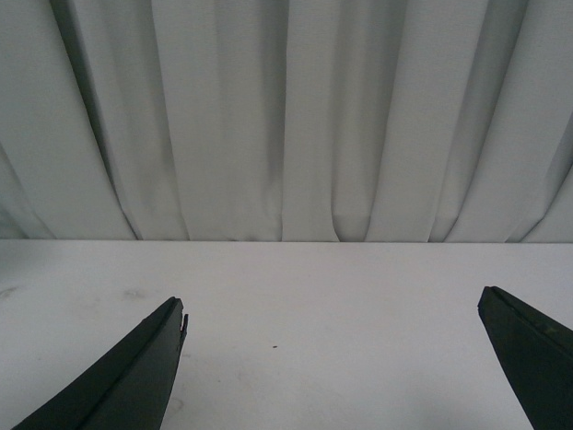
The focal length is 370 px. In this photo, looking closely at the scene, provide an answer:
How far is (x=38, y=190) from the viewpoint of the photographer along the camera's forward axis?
1.723ft

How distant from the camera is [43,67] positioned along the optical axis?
419mm

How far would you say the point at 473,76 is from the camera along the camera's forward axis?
43.1 cm

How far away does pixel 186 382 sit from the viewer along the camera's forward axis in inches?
14.56

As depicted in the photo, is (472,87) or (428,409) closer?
(428,409)

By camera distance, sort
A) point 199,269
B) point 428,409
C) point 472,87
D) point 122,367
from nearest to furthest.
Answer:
point 122,367, point 428,409, point 472,87, point 199,269

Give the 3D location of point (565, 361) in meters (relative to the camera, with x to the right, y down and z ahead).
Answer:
(0.055, 0.029, 0.072)

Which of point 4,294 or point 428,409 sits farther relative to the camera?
point 4,294

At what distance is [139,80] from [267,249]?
29.2 centimetres

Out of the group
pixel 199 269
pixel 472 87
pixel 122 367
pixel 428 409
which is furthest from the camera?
pixel 199 269

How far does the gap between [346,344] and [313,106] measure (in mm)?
281

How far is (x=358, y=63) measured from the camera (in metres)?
0.426

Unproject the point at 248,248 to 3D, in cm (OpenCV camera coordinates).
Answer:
(-5.9, 5.2, 57.1)

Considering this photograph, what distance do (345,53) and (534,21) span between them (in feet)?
0.646

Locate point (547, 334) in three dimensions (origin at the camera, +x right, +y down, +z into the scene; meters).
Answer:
(0.056, 0.026, 0.077)

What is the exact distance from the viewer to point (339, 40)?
40.8 centimetres

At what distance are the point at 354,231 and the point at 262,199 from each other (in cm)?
15.6

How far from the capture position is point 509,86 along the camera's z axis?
1.383 ft

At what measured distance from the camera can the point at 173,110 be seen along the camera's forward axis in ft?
1.447

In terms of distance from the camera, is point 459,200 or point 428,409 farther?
point 459,200

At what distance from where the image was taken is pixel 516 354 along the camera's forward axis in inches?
3.38

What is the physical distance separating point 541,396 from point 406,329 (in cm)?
37.7

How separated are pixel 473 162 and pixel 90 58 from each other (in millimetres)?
490
